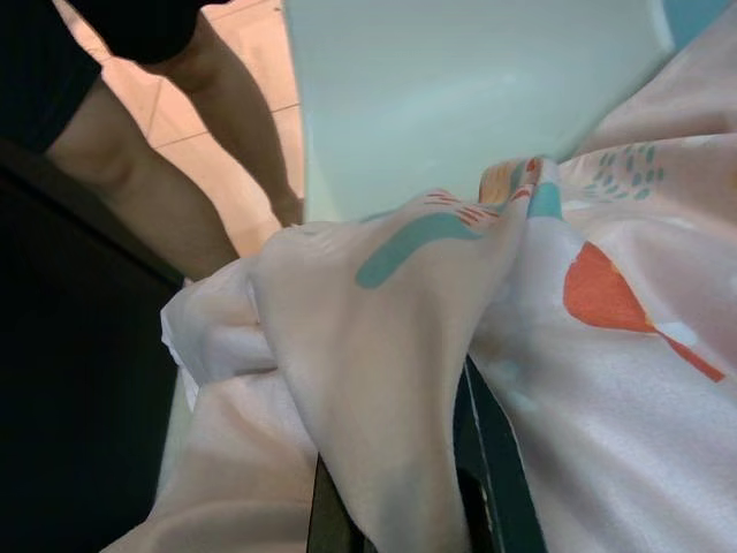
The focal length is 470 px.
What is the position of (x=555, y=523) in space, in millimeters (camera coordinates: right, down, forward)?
(29, 40, 76)

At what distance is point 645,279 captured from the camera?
0.112 meters

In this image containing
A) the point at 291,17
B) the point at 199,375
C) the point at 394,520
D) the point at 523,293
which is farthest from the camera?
the point at 291,17

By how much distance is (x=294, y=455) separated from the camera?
0.334 feet

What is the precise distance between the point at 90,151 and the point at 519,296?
556mm

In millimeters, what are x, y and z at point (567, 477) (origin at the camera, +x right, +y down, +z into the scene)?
(31, 33, 77)

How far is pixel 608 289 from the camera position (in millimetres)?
92

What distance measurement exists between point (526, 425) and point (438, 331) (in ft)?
0.086

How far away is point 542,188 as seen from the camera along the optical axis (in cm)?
11.1

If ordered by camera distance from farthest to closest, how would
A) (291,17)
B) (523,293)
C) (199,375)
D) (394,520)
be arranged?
1. (291,17)
2. (199,375)
3. (523,293)
4. (394,520)

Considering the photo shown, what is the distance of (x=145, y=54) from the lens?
0.598 metres

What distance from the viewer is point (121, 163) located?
547mm

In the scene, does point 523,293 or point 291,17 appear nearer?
point 523,293

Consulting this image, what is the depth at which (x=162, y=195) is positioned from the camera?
61.2cm

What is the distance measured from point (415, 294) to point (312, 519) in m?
0.038

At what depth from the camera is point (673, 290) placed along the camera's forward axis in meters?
0.109

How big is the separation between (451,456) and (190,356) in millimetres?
110

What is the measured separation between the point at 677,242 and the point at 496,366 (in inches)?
2.49

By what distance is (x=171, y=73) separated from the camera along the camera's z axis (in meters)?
0.666

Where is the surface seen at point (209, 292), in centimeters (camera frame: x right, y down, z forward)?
(-5.4, 0.6, 15.1)

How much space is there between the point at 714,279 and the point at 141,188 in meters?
0.612

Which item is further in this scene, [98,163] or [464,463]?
[98,163]

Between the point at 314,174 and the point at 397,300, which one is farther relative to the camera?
the point at 314,174
